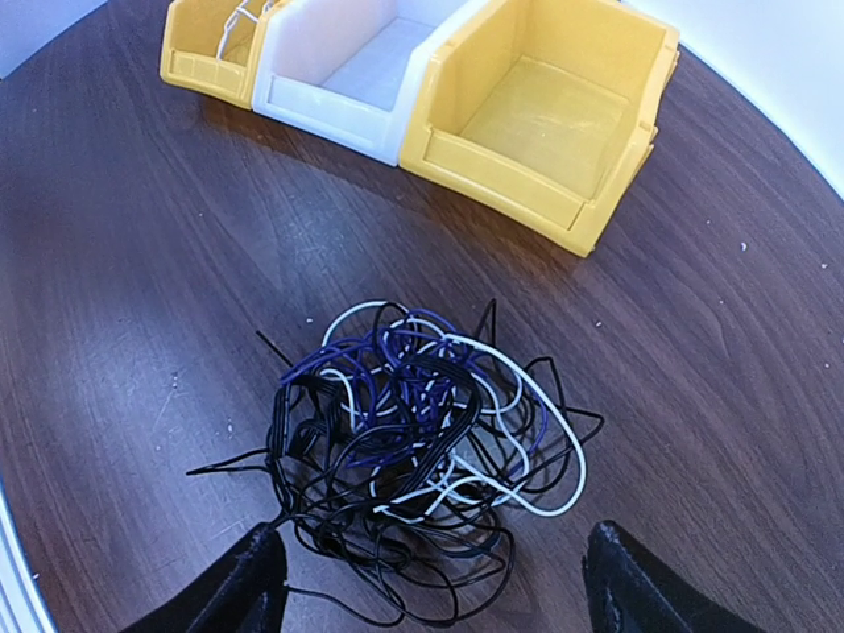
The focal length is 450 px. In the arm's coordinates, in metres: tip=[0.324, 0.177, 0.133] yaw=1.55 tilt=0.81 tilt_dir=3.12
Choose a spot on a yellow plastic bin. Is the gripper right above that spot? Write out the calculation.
Yellow plastic bin: pixel (534, 115)
Going straight down, the gripper lands at: (436, 521)
Error right in the image ≈ 0.076 m
Error up in the image ≈ 0.258 m
Image right, in the arm's axes = (cos(yaw), sin(yaw)) = (cos(1.55), sin(1.55)) = (0.021, 1.000)
Image up, in the arm's axes = (-sin(yaw), cos(yaw)) = (-1.000, 0.021)
Move = error right × image right + error up × image up = 0.076 × (0.021, 1.000) + 0.258 × (-1.000, 0.021) = (-0.256, 0.081) m
New position = tip + move = (0.324, 0.177) + (-0.256, 0.081) = (0.068, 0.258) m
Length of the move = √((-0.256)² + 0.081²) = 0.269 m
Lined up (within 0.02 m)? 0.269 ≥ 0.02, so no
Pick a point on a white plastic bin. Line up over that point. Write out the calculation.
White plastic bin: pixel (344, 62)
Going straight down, the gripper lands at: (436, 521)
Error right in the image ≈ -0.067 m
Error up in the image ≈ 0.328 m
Image right, in the arm's axes = (cos(yaw), sin(yaw)) = (cos(1.55), sin(1.55)) = (0.021, 1.000)
Image up, in the arm's axes = (-sin(yaw), cos(yaw)) = (-1.000, 0.021)
Move = error right × image right + error up × image up = -0.067 × (0.021, 1.000) + 0.328 × (-1.000, 0.021) = (-0.329, -0.060) m
New position = tip + move = (0.324, 0.177) + (-0.329, -0.060) = (-0.005, 0.117) m
Length of the move = √((-0.329)² + (-0.060)²) = 0.334 m
Lined up to begin with (within 0.02 m)? 0.334 ≥ 0.02, so no
